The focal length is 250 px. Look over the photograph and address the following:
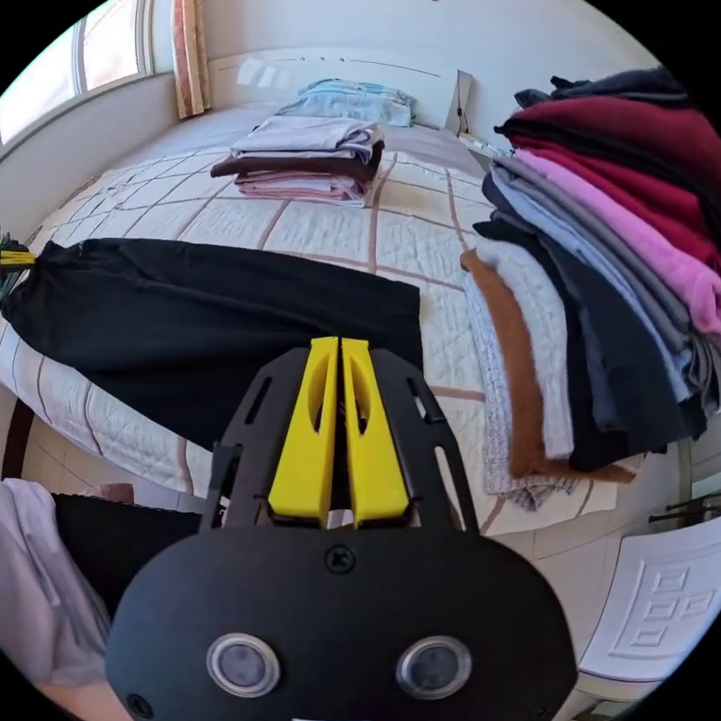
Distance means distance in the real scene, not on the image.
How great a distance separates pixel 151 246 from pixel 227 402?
378mm

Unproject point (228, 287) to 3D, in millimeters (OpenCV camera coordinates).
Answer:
(-182, -104, 308)

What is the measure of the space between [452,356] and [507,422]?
111mm

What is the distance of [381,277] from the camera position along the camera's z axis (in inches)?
13.86

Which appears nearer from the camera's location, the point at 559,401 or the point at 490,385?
the point at 559,401

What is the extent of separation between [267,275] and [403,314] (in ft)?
0.65

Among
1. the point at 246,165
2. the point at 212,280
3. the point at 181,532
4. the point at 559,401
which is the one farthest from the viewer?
the point at 246,165

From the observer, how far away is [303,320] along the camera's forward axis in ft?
0.96

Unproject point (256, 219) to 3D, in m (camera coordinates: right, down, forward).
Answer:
(-0.192, -0.270, 0.404)

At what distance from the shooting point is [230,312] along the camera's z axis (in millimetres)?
287

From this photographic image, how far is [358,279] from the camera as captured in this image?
1.133 feet

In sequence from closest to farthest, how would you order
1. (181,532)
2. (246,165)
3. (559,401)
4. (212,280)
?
(559,401)
(181,532)
(212,280)
(246,165)

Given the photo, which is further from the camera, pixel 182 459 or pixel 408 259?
pixel 408 259

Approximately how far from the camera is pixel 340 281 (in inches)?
13.39

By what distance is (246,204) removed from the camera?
0.43 meters

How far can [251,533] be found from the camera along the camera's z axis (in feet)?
0.15

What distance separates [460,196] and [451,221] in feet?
0.61

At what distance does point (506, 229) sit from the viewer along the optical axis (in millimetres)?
261

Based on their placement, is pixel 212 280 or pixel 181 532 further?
pixel 212 280

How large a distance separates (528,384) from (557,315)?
71mm

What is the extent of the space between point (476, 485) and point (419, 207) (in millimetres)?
553

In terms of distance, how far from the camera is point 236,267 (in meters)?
0.33

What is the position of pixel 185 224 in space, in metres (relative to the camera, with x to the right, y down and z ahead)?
(-0.345, -0.280, 0.382)
